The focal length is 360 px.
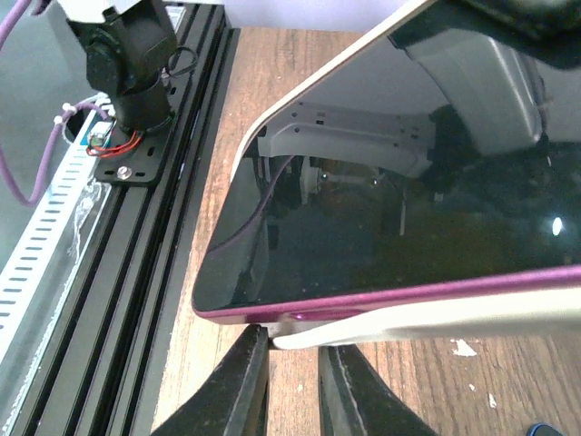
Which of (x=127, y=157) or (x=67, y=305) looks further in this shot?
(x=127, y=157)

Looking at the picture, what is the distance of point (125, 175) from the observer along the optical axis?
1.274ft

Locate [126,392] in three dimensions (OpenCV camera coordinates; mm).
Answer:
(-132, 142, 286)

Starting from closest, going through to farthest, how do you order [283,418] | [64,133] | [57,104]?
[283,418], [64,133], [57,104]

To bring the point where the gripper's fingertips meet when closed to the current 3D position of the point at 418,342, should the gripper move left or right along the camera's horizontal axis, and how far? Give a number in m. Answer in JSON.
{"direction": "right", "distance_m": 0.112}

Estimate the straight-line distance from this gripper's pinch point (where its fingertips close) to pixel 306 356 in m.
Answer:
0.223

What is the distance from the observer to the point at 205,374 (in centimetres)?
29.2

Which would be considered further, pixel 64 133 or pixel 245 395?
pixel 64 133

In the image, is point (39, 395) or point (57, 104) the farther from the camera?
point (57, 104)

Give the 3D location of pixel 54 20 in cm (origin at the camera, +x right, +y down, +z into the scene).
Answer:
(-38.5, -32.4, 57.6)

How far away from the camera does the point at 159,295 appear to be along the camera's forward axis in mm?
331

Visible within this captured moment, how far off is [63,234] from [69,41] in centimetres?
36.5

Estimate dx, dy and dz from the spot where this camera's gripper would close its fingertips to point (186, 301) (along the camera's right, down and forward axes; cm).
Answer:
(-9.6, 4.2, 23.1)

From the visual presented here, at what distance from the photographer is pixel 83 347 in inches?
11.84

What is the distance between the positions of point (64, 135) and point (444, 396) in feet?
1.620

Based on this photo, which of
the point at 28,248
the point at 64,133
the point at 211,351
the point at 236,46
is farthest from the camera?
the point at 236,46

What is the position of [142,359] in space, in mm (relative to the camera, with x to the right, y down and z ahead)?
(-125, 121, 300)

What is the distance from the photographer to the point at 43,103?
0.465 m

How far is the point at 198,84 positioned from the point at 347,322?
492mm

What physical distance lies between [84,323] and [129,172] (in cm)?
16.5

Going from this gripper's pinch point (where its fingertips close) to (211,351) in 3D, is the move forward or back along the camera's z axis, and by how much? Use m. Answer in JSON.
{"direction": "forward", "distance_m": 0.207}

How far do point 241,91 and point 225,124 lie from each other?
69mm

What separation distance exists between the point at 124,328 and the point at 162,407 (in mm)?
77

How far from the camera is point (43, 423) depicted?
269 millimetres

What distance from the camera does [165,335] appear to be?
31.0cm

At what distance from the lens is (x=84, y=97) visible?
0.474 m

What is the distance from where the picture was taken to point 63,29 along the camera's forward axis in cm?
56.1
